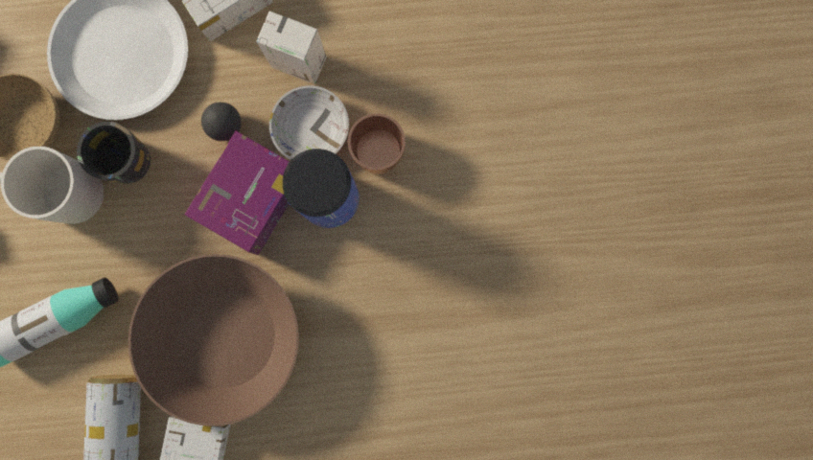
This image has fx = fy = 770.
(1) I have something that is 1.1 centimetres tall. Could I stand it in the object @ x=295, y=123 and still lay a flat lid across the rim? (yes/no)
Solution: Yes.
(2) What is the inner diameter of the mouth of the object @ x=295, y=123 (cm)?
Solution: 8.2
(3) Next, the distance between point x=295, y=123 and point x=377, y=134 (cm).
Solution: 9.2
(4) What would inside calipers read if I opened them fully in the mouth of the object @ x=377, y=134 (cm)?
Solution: 5.5
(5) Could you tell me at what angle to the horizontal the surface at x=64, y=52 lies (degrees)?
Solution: 38
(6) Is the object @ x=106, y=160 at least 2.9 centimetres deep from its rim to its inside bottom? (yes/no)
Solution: Yes.
